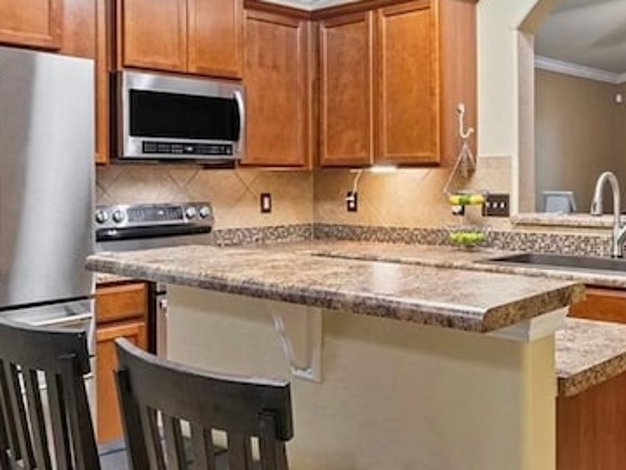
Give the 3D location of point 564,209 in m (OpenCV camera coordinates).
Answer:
(2.27, -0.23, 6.75)

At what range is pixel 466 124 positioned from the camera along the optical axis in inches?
154

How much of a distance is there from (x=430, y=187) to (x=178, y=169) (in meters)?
1.38

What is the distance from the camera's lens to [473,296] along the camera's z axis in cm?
117

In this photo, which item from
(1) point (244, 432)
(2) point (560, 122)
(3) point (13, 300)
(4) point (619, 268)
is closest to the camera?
(1) point (244, 432)

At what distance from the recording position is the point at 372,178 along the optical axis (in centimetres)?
447

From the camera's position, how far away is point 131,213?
3743 mm

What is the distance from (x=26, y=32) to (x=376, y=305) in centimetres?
216

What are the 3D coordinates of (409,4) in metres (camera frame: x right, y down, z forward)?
(0.50, -1.20, 3.87)

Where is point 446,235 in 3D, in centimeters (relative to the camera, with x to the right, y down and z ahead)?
(73, 0, 413)

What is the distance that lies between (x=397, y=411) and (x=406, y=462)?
92mm

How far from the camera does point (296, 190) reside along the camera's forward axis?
4.71 meters

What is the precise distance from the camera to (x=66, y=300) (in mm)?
2845

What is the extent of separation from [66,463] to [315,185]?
11.3 ft

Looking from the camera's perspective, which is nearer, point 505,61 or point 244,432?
point 244,432

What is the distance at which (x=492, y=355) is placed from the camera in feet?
4.20

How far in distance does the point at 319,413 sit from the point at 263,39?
294 cm

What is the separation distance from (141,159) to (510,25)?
6.44 feet

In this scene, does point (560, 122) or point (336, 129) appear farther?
point (560, 122)

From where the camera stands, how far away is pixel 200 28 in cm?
366

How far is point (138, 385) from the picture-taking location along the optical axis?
116 cm

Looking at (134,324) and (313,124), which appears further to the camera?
(313,124)

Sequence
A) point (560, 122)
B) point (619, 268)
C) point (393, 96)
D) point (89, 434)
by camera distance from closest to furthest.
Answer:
1. point (89, 434)
2. point (619, 268)
3. point (393, 96)
4. point (560, 122)
